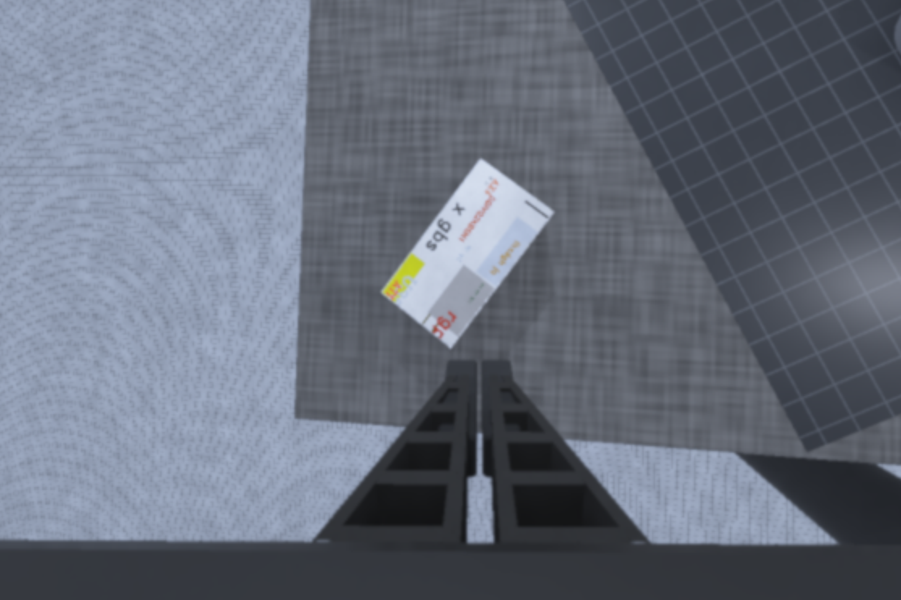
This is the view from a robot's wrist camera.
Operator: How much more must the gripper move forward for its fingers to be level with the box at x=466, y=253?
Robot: 0.115 metres.
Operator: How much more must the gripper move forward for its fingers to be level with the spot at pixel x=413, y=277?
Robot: 0.113 metres.
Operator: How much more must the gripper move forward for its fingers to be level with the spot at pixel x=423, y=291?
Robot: 0.110 metres.
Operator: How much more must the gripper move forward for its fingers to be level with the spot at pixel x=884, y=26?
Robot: 0.194 metres.
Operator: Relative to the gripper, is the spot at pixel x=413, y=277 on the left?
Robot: Yes.
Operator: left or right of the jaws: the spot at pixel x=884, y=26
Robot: Right.
